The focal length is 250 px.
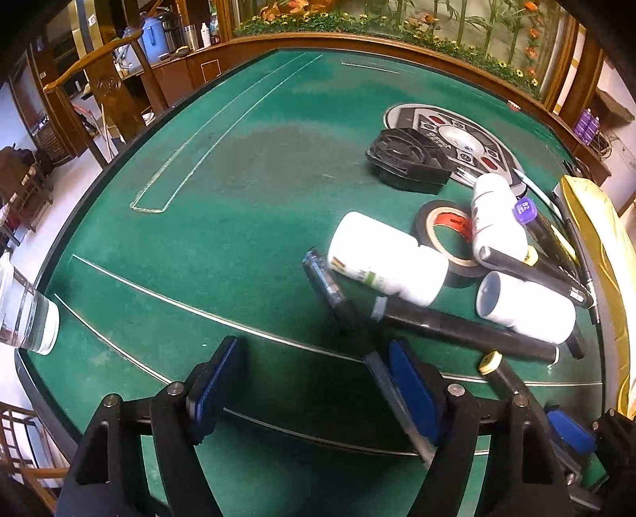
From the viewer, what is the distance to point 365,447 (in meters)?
0.095

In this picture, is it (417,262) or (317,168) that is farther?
(317,168)

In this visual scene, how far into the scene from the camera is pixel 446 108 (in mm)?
262

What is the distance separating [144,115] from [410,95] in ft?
5.846

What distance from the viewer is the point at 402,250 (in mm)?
109

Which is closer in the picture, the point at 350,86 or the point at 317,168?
the point at 317,168

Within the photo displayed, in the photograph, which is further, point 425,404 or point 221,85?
point 221,85

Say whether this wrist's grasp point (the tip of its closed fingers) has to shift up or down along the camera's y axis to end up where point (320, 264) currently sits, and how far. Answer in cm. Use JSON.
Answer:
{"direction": "up", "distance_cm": 4.0}

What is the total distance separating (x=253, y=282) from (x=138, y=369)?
9.0cm

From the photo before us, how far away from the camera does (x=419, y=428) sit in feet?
0.225

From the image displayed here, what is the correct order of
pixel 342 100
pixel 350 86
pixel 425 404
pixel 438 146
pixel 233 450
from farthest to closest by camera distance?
pixel 350 86, pixel 342 100, pixel 438 146, pixel 233 450, pixel 425 404

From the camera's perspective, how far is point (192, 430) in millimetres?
59

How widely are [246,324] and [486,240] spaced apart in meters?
0.134

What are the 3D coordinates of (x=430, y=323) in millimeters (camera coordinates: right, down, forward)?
(58, 24, 109)

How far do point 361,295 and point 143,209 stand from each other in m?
0.188

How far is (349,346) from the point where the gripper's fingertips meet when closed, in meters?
0.022

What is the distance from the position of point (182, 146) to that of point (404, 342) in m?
0.268

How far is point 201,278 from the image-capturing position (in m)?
0.137

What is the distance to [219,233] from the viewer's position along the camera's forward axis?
5.99 inches

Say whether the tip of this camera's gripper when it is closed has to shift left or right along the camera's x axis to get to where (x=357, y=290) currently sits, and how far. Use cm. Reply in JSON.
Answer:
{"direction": "right", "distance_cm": 2.4}

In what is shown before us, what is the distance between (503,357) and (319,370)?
10.7cm

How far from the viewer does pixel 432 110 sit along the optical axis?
25.0 centimetres

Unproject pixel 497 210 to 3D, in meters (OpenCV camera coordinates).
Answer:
(0.100, -0.035, 0.102)

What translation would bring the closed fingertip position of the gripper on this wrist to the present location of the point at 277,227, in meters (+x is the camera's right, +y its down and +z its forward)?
(-0.023, -0.065, 0.023)

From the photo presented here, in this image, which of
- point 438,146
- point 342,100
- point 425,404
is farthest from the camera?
point 342,100

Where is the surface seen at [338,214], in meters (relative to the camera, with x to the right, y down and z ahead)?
(0.016, -0.040, 0.158)

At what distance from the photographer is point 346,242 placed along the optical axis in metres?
0.112
